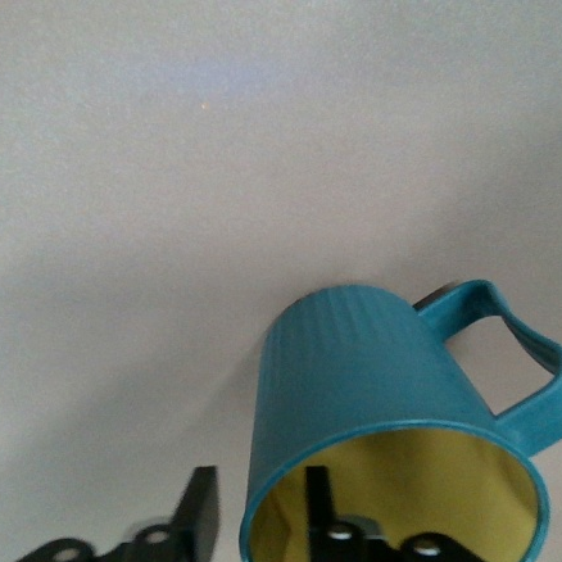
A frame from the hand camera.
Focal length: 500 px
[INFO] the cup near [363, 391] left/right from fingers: right by 0.030 meters
